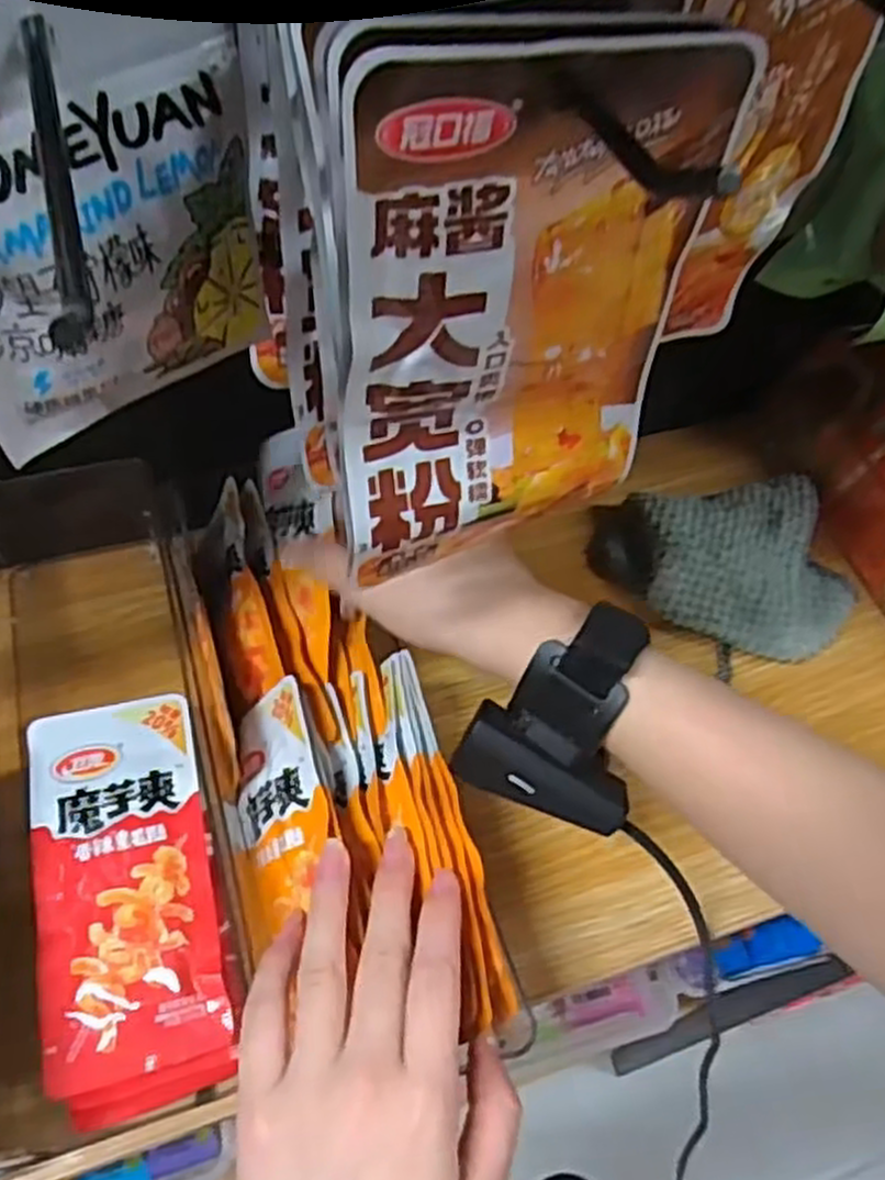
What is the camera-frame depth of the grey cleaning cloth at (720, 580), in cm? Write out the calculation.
Edges: (594, 575), (844, 576)
Actual span across the line of sight ≈ 14.2 cm
Span in pixels = √((844 − 594)² + (576 − 575)²) = 250 px
Focal length ≈ 860 px
Distance = focal length × actual span / span in pixels = 860 × 14.2 / 250 = 48.8 cm
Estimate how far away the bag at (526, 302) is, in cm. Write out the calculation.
Edges: (410, 24), (410, 566)
Actual span across the line of sight ≈ 13.2 cm
Span in pixels = 566 − 24 = 542 px
Distance = focal length × actual span / span in pixels = 860 × 13.2 / 542 = 20.9 cm
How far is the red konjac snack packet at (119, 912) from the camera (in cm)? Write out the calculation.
Edges: (111, 704), (148, 1112)
Actual span across the line of sight ≈ 17.1 cm
Span in pixels = √((148 − 111)² + (1112 − 704)²) = 410 px
Distance = focal length × actual span / span in pixels = 860 × 17.1 / 410 = 35.9 cm
